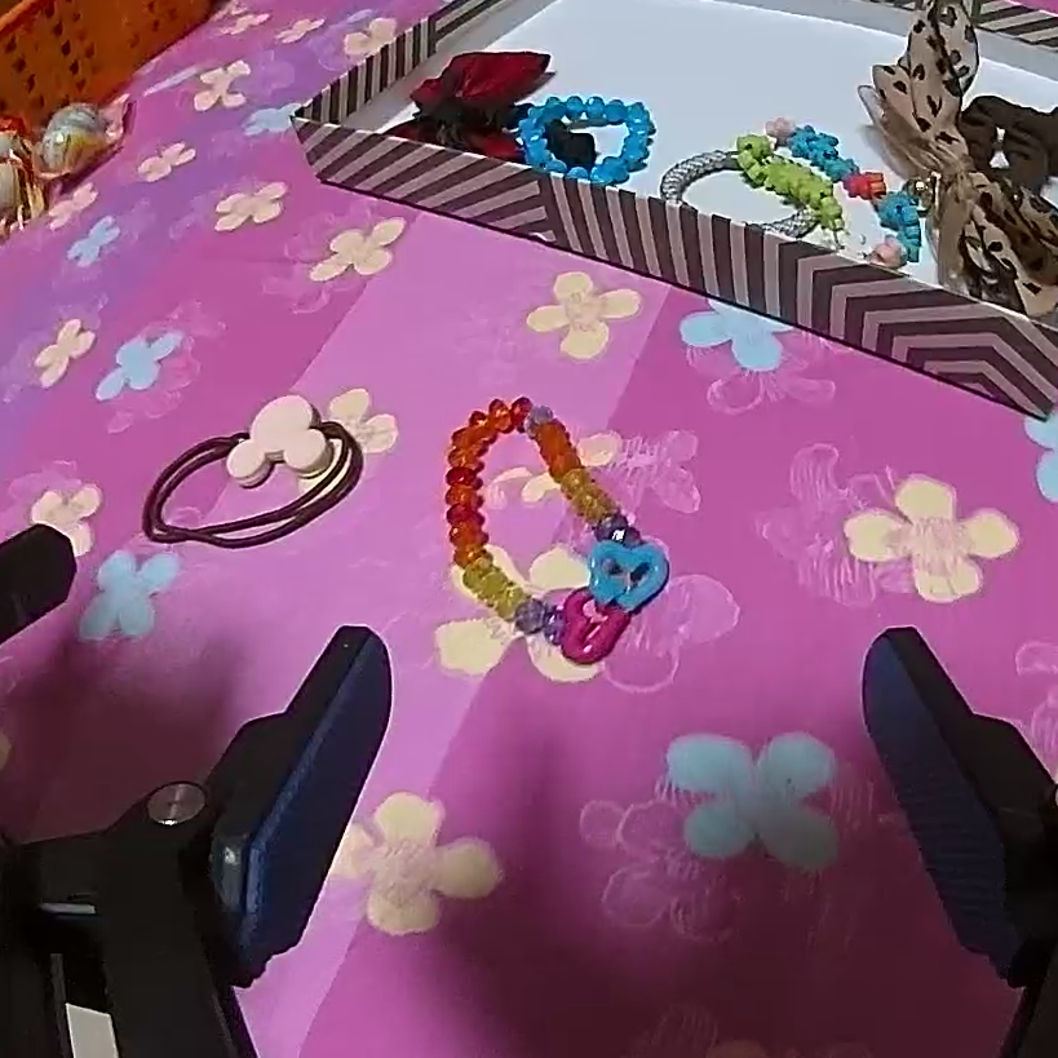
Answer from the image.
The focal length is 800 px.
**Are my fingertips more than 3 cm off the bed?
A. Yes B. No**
A. Yes

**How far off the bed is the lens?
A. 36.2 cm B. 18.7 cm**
B. 18.7 cm

